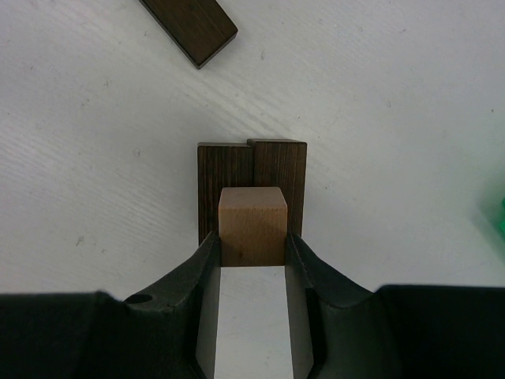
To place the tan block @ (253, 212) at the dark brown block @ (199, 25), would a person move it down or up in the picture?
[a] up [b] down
[a] up
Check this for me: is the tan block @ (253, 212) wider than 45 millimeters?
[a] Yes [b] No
[b] No
